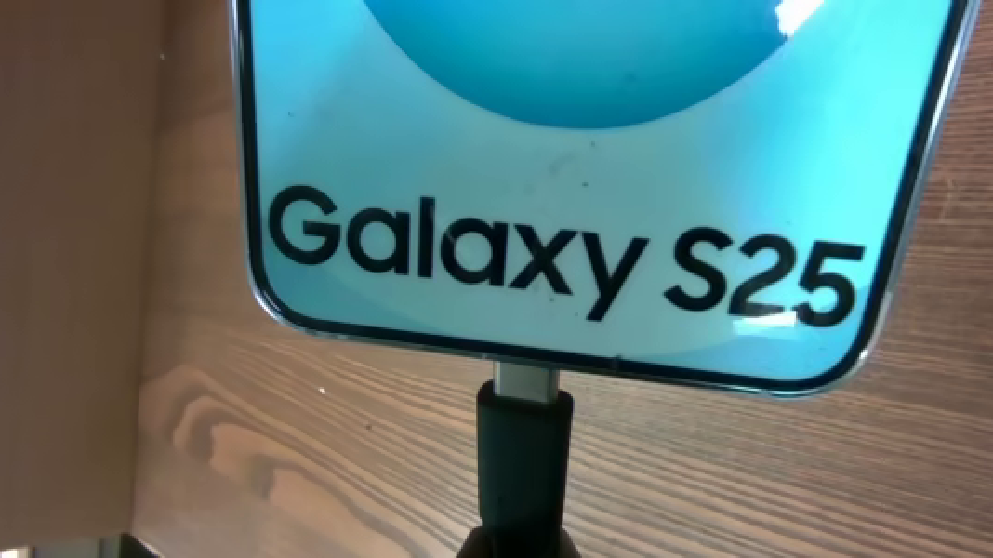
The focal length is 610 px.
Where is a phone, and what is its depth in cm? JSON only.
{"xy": [577, 185], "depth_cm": 5.9}
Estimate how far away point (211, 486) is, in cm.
62.9
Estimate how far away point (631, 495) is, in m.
0.32
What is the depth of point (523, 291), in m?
0.06
